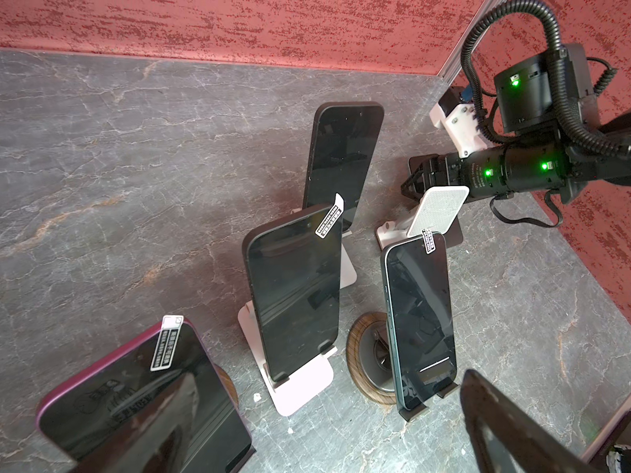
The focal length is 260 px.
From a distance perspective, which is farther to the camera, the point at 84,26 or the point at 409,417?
the point at 84,26

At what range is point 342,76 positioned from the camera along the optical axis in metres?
0.567

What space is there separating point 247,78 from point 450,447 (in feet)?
1.915

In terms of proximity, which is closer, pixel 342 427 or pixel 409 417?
pixel 409 417

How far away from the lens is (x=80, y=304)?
0.868 ft

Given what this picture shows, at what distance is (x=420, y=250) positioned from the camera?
9.14 inches

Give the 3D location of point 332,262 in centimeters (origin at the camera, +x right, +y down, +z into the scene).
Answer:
(1.3, 1.9, 20.2)

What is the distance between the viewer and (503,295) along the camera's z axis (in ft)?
1.332

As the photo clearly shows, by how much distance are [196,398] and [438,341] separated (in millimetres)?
223

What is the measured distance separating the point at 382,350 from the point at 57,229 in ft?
1.206

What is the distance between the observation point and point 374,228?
1.314 feet

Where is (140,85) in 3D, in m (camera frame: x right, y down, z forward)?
(-0.258, -0.210, 0.409)

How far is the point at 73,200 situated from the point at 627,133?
20.51 inches

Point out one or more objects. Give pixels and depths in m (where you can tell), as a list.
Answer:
- purple-edged phone (137,409)
- pale pink stand (306,389): 0.273 m

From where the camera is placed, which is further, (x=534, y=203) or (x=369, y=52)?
(x=369, y=52)

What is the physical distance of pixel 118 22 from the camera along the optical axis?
0.414 meters

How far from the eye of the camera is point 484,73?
0.658 meters

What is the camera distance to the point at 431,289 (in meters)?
0.240
